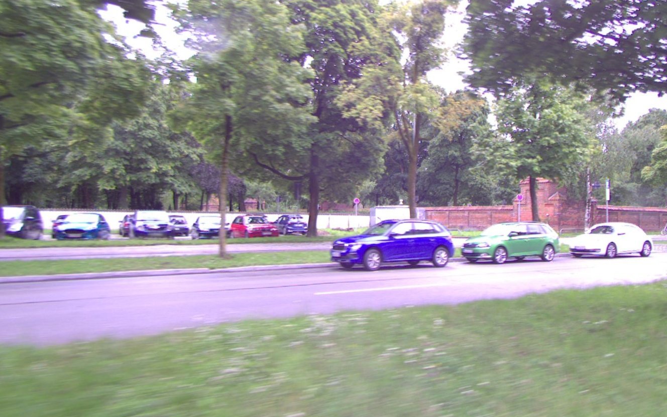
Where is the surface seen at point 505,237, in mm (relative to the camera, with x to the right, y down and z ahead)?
(6249, 1031, 17469)

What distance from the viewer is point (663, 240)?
27526mm

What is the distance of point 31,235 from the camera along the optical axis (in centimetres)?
2142

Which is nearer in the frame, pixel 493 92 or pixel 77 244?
pixel 493 92

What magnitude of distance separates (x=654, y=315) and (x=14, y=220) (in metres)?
24.3

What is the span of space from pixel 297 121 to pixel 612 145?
26987 mm

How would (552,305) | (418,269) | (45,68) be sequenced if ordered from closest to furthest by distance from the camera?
(552,305) → (418,269) → (45,68)

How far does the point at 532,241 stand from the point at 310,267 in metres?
8.85

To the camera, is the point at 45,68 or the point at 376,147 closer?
the point at 45,68

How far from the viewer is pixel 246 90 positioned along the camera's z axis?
18377mm

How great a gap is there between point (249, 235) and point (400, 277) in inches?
503

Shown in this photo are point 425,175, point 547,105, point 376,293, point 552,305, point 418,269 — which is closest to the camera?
point 552,305

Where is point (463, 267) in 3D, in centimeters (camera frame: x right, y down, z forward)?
(378, 163, 1406)

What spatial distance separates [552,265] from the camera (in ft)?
47.5

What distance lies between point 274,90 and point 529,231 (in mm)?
10549

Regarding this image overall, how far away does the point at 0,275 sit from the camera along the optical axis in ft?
42.4

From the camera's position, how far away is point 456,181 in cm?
6481

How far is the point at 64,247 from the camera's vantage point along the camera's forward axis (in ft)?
59.3

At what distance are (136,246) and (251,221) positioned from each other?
8452 mm

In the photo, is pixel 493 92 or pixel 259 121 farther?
pixel 259 121

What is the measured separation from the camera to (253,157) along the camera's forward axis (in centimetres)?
2753

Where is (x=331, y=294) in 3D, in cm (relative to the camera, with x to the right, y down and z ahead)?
(-1, 151, 906)

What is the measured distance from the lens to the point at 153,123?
43.8 metres
